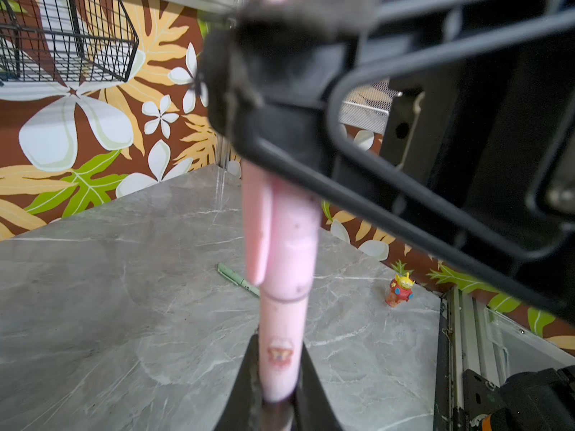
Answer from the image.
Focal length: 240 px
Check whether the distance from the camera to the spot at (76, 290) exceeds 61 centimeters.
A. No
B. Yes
A.
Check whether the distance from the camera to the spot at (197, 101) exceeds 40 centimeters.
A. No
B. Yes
B.
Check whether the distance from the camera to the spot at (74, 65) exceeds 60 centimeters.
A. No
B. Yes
A.
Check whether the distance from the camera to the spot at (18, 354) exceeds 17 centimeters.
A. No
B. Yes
B.
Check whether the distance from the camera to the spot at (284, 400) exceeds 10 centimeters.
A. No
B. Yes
A.
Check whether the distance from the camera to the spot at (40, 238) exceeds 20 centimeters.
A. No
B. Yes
B.
